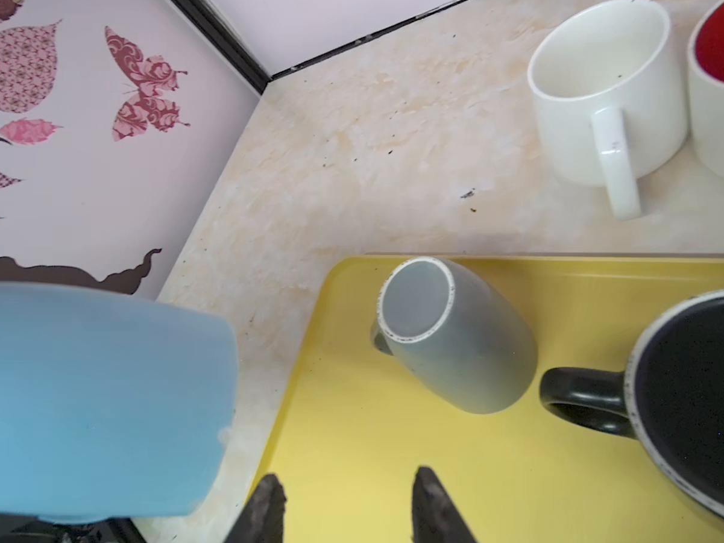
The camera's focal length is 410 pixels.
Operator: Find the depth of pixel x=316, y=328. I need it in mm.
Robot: about 424 mm
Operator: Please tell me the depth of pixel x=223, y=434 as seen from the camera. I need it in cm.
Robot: about 16.4 cm
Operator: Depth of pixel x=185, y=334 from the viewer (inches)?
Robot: about 6.5 in
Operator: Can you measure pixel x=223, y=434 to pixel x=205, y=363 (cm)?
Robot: about 2.8 cm
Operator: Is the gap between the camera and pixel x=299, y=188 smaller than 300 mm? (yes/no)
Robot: no
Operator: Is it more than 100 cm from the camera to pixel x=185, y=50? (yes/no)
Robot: no
